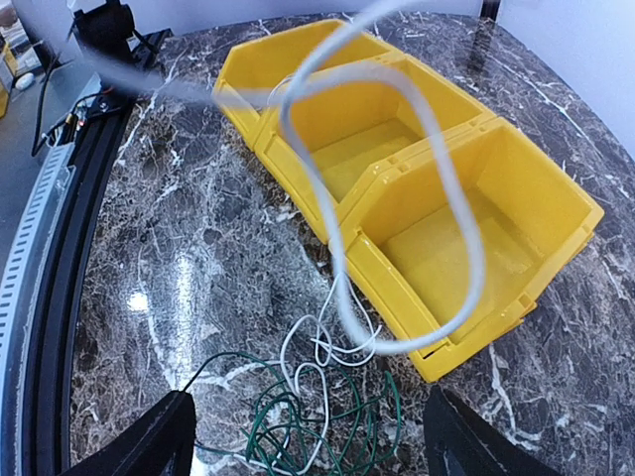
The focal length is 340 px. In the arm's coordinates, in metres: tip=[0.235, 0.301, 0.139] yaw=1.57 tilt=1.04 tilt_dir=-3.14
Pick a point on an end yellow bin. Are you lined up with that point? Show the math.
End yellow bin: pixel (537, 218)
Where the gripper would land if lowered straight down: (313, 427)
Error right in the picture ≈ 0.194 m
Error up in the picture ≈ 0.142 m
Picture right, in the arm's axes = (cos(yaw), sin(yaw)) = (cos(1.57), sin(1.57)) = (0.001, 1.000)
Picture up, in the arm's axes = (-sin(yaw), cos(yaw)) = (-1.000, 0.001)
Move = error right × picture right + error up × picture up = 0.194 × (0.001, 1.000) + 0.142 × (-1.000, 0.001) = (-0.142, 0.194) m
Target = tip + move = (0.235, 0.301) + (-0.142, 0.194) = (0.093, 0.495) m
Length of the move = √((-0.142)² + 0.194²) = 0.240 m
Lined up (within 0.02 m)? 0.240 ≥ 0.02, so no
